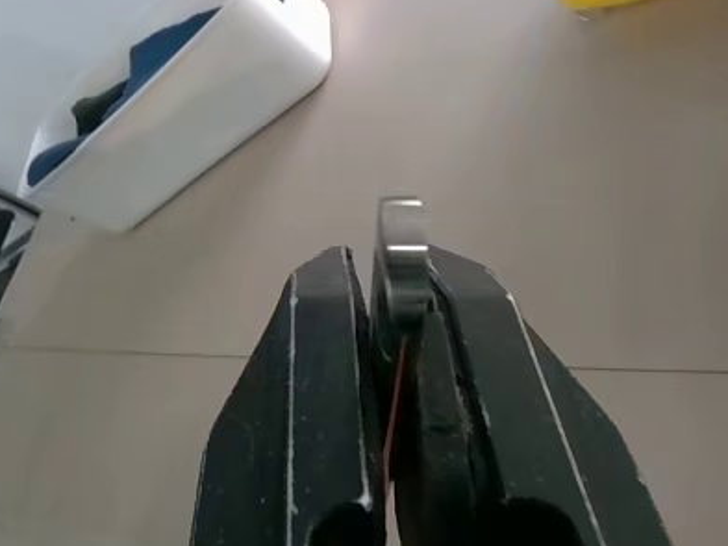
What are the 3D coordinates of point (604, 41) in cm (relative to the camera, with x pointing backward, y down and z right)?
(-29.7, -9.4, 9.8)

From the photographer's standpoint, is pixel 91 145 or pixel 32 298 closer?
pixel 91 145

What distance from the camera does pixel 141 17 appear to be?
1.852 feet

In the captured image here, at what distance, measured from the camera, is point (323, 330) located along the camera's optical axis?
74 millimetres

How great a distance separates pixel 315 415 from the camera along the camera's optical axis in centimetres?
6.4

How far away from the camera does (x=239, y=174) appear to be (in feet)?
1.591

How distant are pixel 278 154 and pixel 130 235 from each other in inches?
7.24

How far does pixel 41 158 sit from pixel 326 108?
23.2 centimetres

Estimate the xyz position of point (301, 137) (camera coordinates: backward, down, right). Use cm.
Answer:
(-44.6, -8.4, -3.9)

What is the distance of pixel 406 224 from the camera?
7.3 centimetres

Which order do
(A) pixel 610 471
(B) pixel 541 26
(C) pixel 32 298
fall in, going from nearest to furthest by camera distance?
1. (A) pixel 610 471
2. (B) pixel 541 26
3. (C) pixel 32 298

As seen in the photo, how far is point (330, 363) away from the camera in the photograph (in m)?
0.069

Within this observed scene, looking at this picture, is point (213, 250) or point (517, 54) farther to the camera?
point (213, 250)

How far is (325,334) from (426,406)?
0.041 feet

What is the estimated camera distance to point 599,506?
6.0 centimetres

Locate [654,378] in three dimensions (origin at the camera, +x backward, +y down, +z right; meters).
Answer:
(-0.222, 0.030, 0.084)

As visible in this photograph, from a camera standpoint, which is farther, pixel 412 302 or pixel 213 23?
pixel 213 23

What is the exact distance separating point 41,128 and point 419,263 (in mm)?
583

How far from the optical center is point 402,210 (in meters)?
0.075

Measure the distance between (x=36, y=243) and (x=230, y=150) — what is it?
1.166 feet

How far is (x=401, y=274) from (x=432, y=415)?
1.3 cm

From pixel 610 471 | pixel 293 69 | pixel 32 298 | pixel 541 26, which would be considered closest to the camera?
pixel 610 471

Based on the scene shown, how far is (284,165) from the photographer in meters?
0.446
